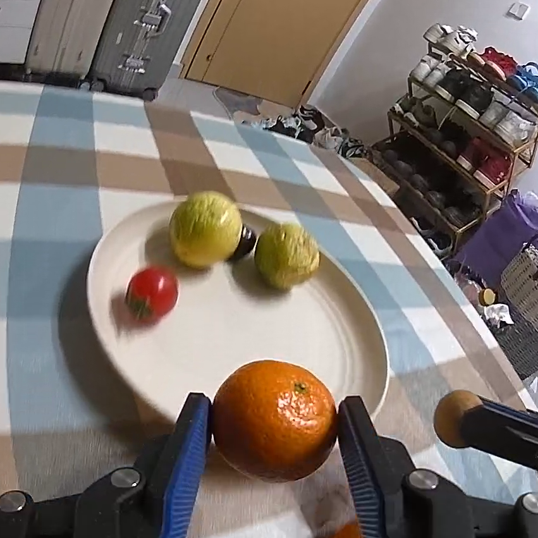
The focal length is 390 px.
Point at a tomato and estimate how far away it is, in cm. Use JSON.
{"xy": [152, 291], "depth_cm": 19.3}
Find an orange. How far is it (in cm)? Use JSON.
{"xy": [275, 414], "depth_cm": 10.9}
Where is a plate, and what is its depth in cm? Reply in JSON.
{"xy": [226, 320], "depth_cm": 24.0}
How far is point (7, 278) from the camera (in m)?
0.182
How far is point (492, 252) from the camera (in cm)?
130.2
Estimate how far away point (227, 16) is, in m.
1.800
